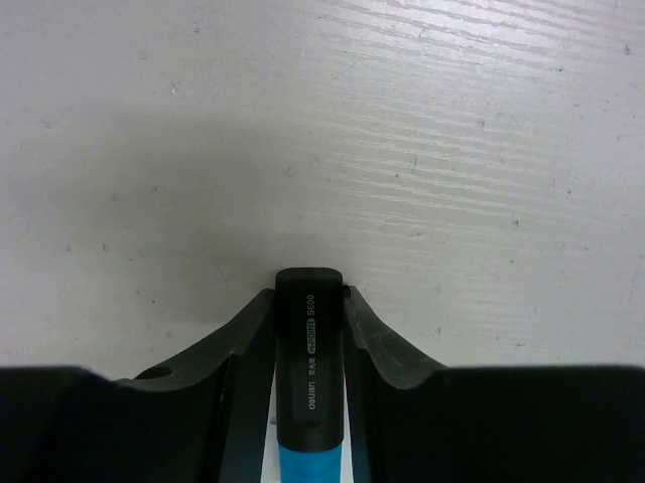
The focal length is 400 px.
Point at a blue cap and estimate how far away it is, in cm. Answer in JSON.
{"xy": [318, 467], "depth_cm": 15.2}
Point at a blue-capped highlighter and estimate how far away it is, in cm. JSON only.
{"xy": [307, 299], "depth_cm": 13.8}
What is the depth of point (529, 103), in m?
0.131
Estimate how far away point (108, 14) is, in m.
0.118
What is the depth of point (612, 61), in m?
0.127
